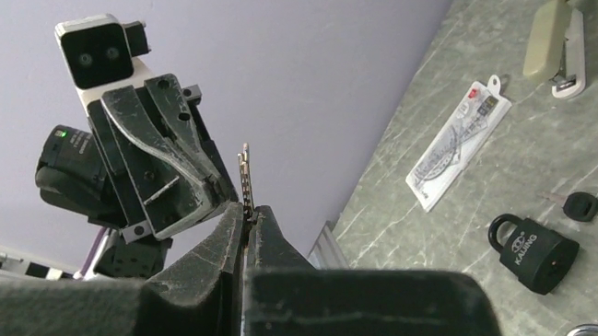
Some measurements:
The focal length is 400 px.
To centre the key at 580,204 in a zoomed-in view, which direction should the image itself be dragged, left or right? left
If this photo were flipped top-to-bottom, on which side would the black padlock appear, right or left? right
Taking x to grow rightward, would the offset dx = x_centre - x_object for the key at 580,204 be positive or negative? negative
